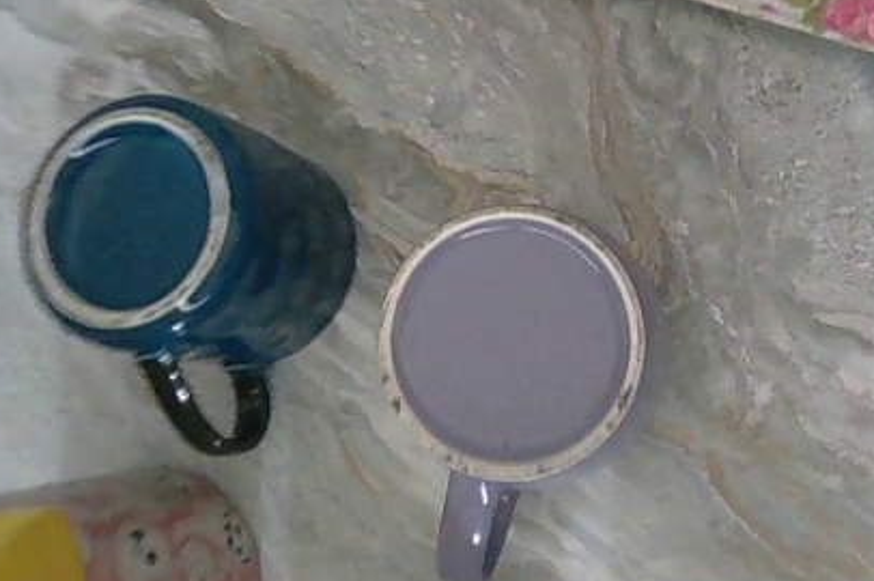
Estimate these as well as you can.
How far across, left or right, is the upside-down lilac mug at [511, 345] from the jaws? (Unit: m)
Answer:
0.007 m right
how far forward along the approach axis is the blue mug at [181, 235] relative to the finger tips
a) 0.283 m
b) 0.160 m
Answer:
b)
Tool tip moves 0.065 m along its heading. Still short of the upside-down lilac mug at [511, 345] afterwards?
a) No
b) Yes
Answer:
b)
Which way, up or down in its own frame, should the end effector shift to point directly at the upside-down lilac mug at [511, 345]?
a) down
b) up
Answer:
a)
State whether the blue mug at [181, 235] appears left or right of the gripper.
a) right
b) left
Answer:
b)
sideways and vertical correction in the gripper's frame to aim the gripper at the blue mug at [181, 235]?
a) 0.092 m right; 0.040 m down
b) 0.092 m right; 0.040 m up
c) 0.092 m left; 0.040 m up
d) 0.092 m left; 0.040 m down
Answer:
d)
